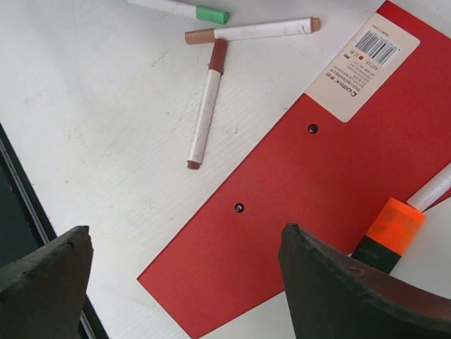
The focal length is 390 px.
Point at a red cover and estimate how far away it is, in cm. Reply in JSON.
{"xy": [319, 179], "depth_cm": 30.3}
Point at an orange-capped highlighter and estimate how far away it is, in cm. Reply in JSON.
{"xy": [386, 241], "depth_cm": 26.8}
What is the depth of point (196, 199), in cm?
35.7
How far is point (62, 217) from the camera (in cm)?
41.2
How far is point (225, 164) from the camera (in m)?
0.350
